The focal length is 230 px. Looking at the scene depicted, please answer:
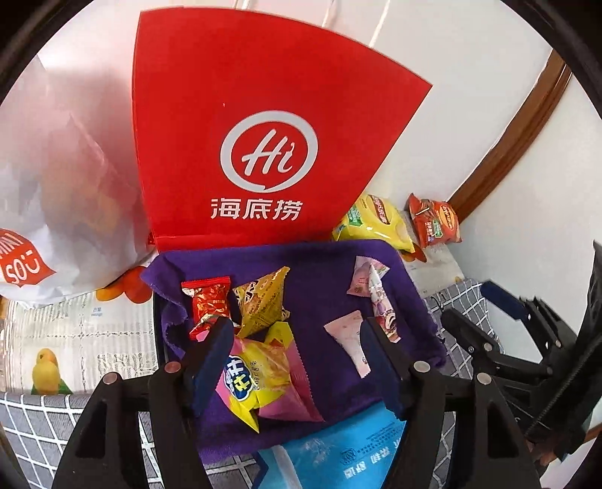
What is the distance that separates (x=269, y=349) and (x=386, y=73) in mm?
241

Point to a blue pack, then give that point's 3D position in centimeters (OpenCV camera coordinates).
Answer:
(339,448), at (3.5, 15.4, 14.3)

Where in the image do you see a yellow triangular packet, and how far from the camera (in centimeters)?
(262, 301), 19.5 centimeters

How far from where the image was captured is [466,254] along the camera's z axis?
21.40 inches

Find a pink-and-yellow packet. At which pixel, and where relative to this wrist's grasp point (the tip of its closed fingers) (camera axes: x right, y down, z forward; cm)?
(263, 376), offset (-2.5, 5.3, 2.9)

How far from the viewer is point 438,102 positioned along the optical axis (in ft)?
0.857

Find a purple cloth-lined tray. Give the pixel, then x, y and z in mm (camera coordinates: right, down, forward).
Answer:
(320,286), at (30, 33, 301)

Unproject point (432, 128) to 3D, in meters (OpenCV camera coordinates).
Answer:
(0.242, -0.239, 0.312)

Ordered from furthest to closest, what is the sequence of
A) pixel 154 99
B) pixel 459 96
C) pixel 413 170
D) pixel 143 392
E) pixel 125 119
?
pixel 413 170 → pixel 459 96 → pixel 125 119 → pixel 154 99 → pixel 143 392

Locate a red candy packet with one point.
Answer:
(209, 301)

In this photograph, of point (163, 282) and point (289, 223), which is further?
point (289, 223)

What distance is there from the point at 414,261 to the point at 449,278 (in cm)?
10.9

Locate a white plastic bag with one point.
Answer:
(57, 181)

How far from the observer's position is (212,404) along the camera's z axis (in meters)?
0.181

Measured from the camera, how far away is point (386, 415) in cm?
16.9

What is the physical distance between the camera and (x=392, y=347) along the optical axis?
86 mm

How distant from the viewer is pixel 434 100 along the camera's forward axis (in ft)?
0.843

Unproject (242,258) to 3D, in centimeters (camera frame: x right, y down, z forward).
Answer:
(-6.4, -0.3, 26.6)

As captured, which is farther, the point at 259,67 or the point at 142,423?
the point at 142,423

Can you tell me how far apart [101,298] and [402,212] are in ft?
1.971

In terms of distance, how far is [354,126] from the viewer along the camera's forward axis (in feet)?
0.553

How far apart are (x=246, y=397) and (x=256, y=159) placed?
19.2 centimetres

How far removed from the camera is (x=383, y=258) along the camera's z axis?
340mm
